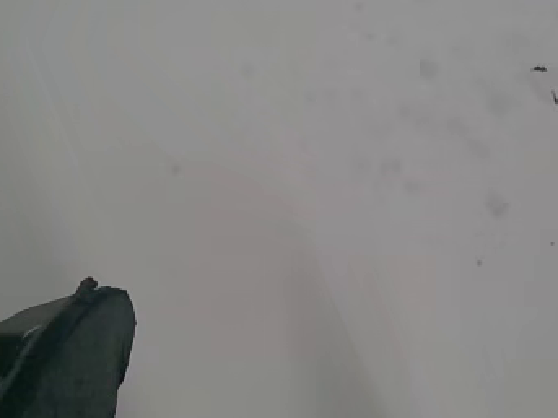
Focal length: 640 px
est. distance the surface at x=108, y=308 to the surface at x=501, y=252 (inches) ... 5
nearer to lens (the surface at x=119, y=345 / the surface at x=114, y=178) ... surface at x=119, y=345
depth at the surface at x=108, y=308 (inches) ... 4
